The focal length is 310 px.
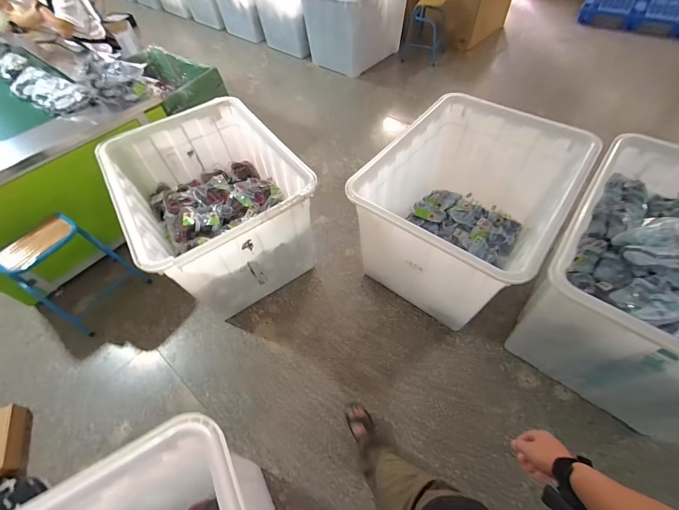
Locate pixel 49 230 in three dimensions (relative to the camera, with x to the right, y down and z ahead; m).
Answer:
(-1.337, -0.112, 1.409)

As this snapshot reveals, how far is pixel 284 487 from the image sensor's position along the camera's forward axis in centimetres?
123.3

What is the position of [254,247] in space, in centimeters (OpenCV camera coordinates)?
(-36.5, -3.1, 131.9)

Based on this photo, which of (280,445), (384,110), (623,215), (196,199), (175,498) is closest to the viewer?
(175,498)

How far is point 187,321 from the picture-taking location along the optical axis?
1.66 metres

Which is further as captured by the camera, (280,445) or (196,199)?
(196,199)

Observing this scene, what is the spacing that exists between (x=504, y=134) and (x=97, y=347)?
7.715ft

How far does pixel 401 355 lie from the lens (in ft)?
5.00

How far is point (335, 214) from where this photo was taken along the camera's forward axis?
2.04m

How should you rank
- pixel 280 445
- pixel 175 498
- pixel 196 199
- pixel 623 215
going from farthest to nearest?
pixel 196 199
pixel 280 445
pixel 623 215
pixel 175 498

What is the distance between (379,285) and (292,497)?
3.389 ft

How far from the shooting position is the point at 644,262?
1.04 meters

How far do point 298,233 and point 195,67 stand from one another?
5.523 ft

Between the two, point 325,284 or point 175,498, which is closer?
point 175,498

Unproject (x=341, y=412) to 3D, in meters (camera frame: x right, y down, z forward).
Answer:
(0.010, 0.704, 1.366)

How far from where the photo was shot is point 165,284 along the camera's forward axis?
1.79 metres

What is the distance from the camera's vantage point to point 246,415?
1.38m

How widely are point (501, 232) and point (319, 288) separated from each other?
3.401 ft

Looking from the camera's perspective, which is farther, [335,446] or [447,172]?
[447,172]

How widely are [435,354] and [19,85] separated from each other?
109.66 inches

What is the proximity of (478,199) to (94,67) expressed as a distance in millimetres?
2162

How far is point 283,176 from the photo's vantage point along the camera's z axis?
4.965ft

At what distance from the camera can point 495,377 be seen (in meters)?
1.48
